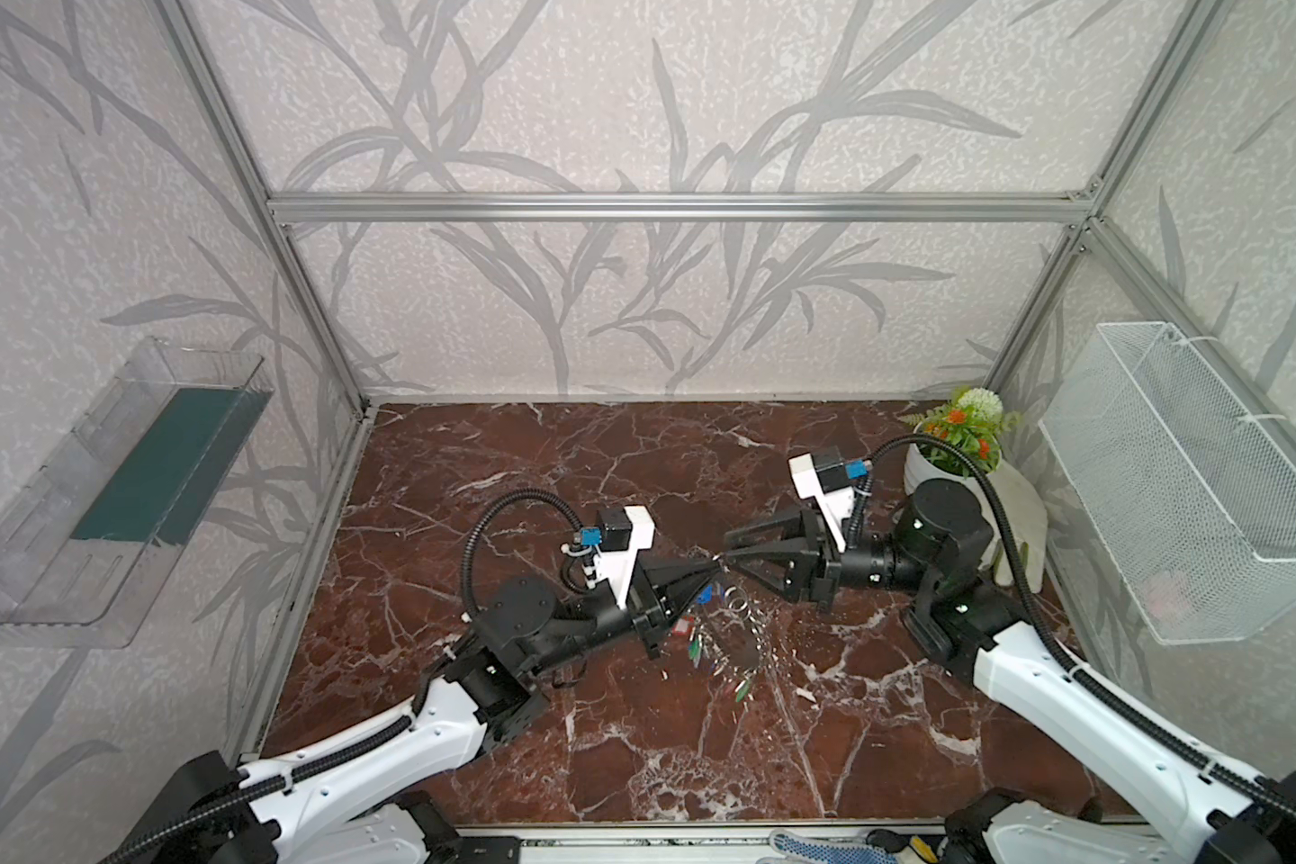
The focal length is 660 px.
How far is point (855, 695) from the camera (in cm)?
89.3
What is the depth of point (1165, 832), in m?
0.444
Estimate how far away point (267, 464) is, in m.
1.006
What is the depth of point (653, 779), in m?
0.822
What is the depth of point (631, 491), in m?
1.107
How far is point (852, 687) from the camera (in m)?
0.896
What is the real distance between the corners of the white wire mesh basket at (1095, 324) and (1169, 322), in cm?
9.7
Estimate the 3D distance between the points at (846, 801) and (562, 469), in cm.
64.9
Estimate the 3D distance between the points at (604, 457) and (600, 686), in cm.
40.7
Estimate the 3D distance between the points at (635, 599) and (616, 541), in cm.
6.6
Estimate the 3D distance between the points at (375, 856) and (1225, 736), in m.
0.940
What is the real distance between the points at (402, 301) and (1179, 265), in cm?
112.8
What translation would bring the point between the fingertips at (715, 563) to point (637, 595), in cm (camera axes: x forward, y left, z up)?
-5.2, 7.7, -2.1
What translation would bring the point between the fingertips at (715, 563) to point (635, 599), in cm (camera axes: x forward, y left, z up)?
-5.0, 7.9, -2.5
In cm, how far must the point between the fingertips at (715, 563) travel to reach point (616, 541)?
12.7
